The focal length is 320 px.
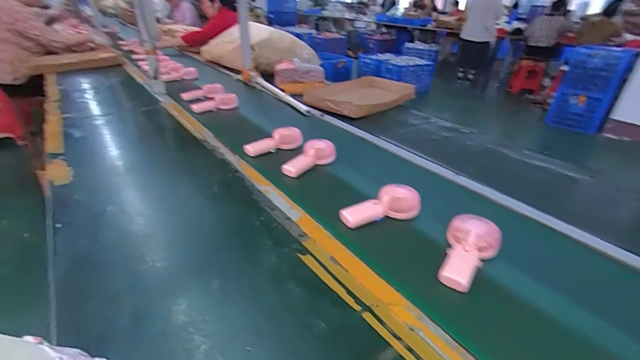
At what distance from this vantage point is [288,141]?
0.969 metres

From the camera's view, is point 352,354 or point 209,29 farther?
point 209,29

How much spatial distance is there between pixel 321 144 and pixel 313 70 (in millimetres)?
670

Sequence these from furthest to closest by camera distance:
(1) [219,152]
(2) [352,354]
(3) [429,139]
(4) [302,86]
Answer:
1. (4) [302,86]
2. (3) [429,139]
3. (1) [219,152]
4. (2) [352,354]

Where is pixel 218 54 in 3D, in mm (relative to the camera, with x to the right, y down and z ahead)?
(-598, -735, 1863)

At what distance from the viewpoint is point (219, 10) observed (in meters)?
2.165

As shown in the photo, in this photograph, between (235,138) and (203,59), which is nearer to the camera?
(235,138)

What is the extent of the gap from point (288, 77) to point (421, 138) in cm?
68.0

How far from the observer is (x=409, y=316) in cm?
47.3

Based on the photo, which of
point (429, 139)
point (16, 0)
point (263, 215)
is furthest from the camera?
point (16, 0)

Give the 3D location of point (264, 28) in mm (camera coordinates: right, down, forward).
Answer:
(-304, -832, 1744)

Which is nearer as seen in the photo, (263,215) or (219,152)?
(263,215)

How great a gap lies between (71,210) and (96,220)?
2.85 inches

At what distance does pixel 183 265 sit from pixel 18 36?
1.999 m

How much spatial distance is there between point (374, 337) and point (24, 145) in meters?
2.708

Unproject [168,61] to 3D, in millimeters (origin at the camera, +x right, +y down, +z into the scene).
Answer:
(-809, -633, 1700)

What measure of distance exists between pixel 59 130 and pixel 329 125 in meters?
0.889

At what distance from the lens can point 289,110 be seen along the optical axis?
128.5 cm

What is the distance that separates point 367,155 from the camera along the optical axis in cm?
98.3

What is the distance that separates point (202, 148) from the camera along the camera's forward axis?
969 millimetres

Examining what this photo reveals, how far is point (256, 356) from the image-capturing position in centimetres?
41.5

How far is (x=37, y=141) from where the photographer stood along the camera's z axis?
6.959ft

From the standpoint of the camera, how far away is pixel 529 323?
50.3 centimetres
